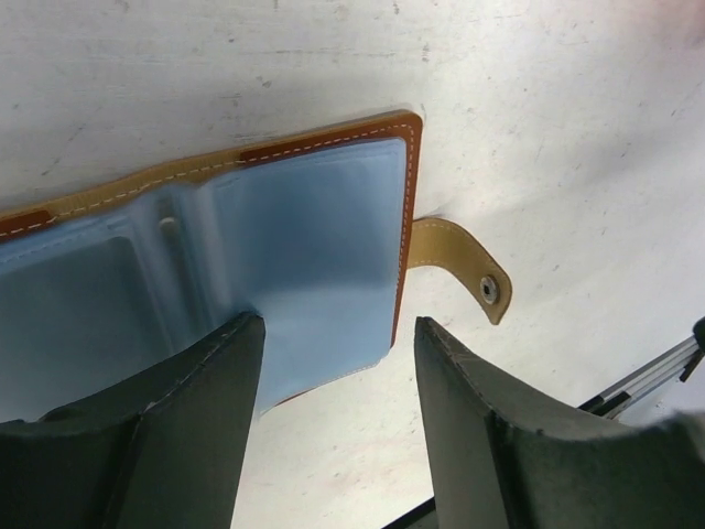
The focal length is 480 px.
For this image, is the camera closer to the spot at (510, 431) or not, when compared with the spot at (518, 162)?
yes
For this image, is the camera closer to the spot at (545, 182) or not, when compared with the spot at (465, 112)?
no
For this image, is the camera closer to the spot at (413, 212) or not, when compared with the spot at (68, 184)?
no
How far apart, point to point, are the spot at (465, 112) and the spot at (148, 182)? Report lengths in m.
The vector from the spot at (465, 112) to the spot at (148, 182) has a length of 0.103 metres.
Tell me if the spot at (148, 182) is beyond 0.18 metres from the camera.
no
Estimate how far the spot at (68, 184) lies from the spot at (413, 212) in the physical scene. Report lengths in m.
Measured point to point, the spot at (413, 212) and the spot at (68, 184) are 0.108 metres apart.
